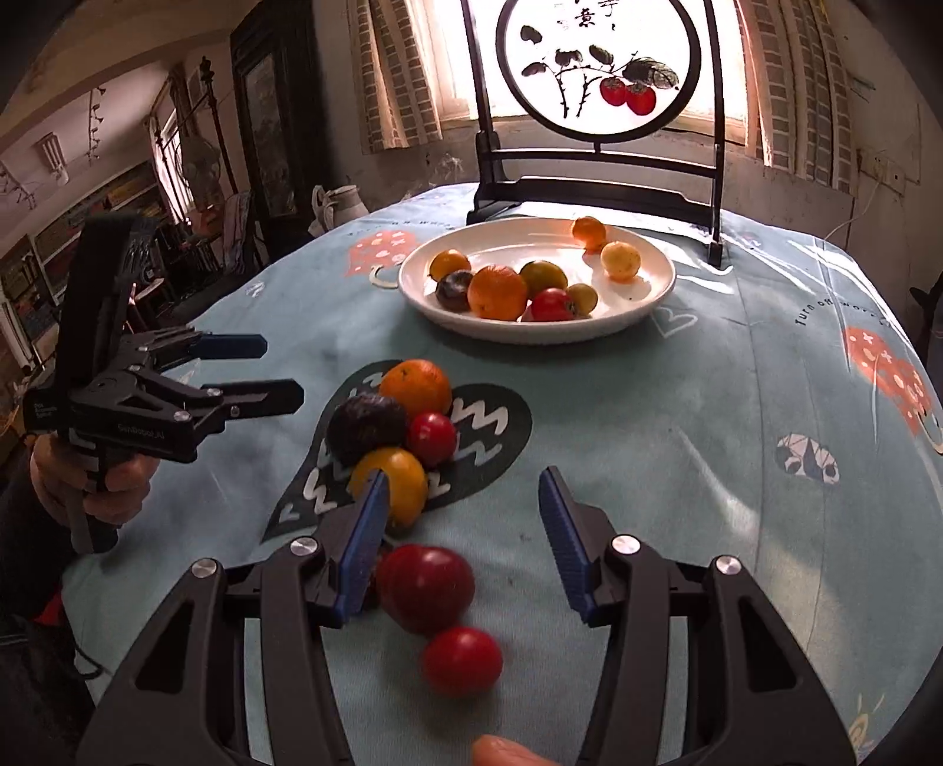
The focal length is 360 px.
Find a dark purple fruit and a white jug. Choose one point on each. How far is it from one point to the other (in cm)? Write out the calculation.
Dark purple fruit: at (366, 428), depth ≈ 16.4 cm
White jug: at (342, 204), depth ≈ 98.6 cm
Gap in the image plane ≈ 67.6 cm
Depth gap = 98.6 - 16.4 = 82.2 cm
Total distance = √(gap in the image plane² + depth gap²) = √(67.6² + 82.2²) = 106.4 cm
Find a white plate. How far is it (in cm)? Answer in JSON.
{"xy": [660, 295], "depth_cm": 23.1}
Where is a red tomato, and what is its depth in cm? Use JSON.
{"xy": [463, 660], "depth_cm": 9.8}
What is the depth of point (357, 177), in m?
1.406
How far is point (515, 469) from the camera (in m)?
0.187
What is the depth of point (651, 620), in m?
0.052
